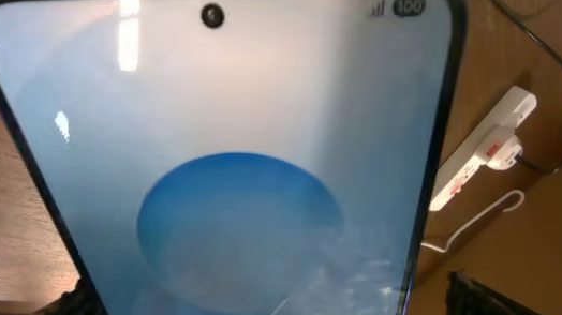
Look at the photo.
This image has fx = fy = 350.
how do i move the hand so it points straight at the phone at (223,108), left/right and up/down
In cm, please. Reply in plain English.
Answer: 1.0 centimetres to the left and 5.6 centimetres up.
